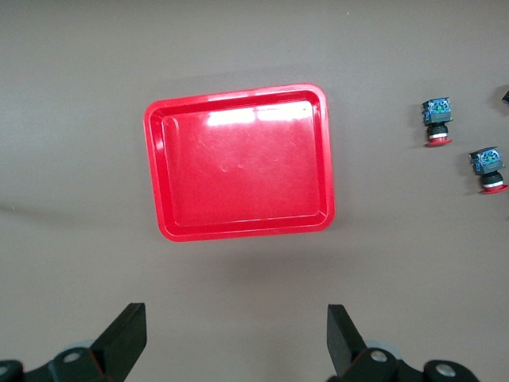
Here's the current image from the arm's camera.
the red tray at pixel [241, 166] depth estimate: 59 cm
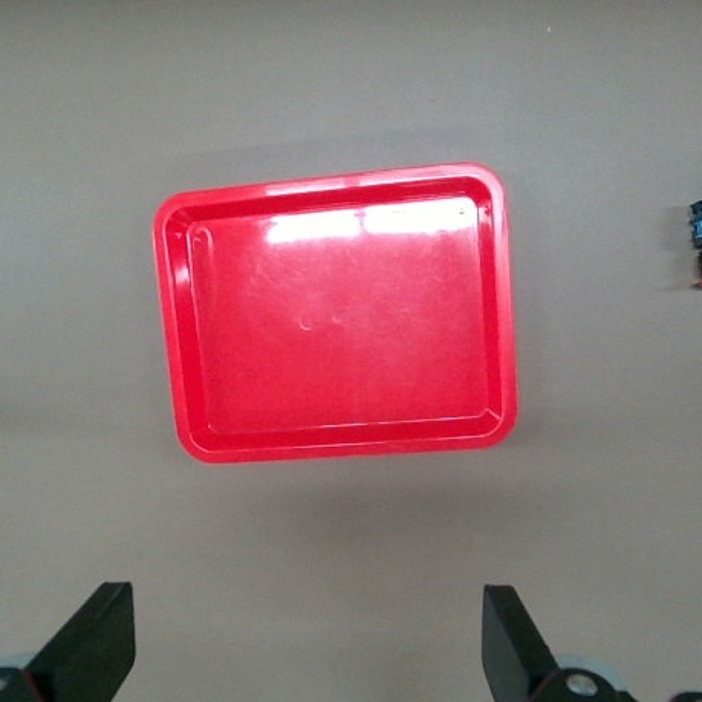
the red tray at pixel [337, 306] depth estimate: 59 cm
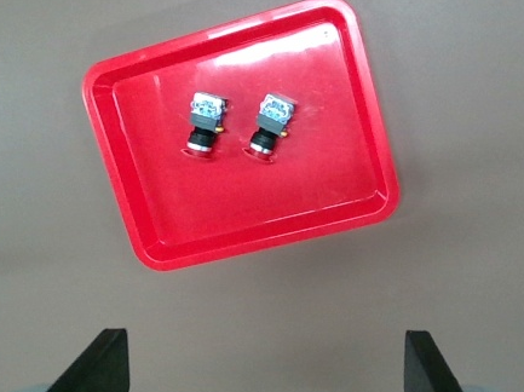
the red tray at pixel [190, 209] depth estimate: 60 cm
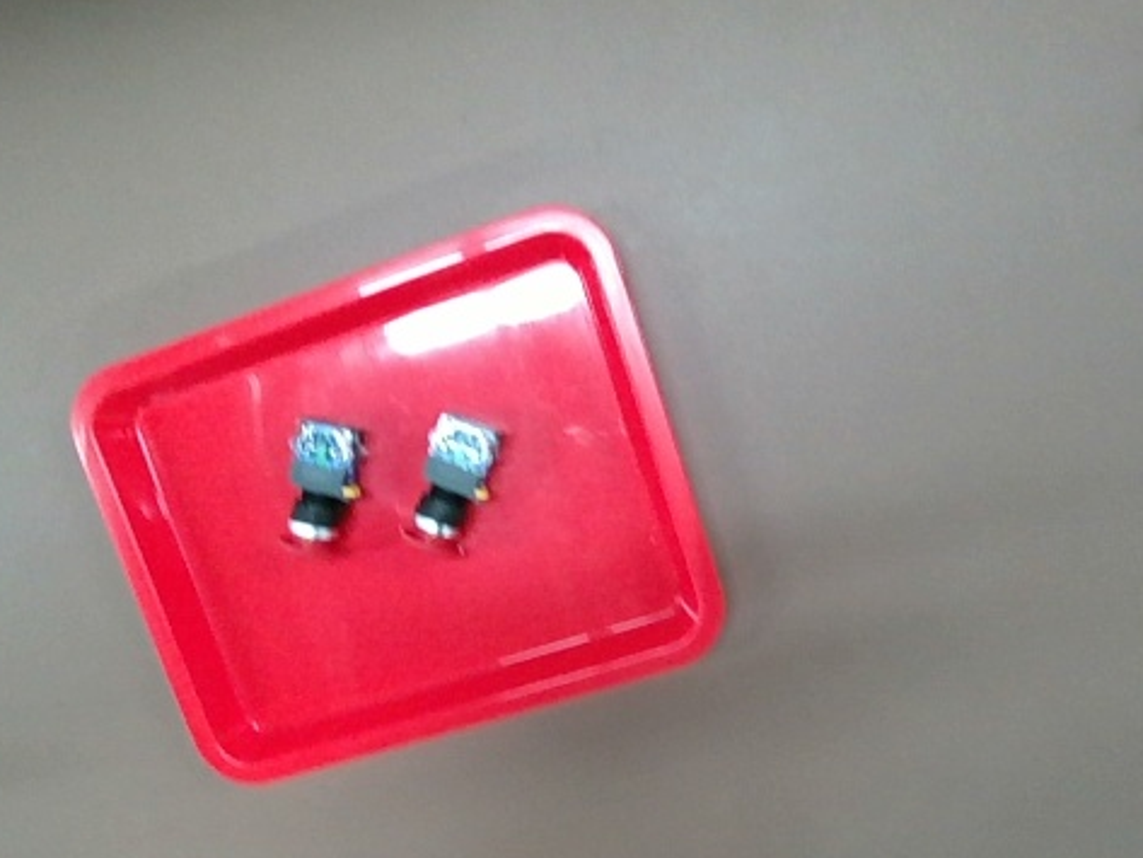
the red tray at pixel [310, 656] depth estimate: 59 cm
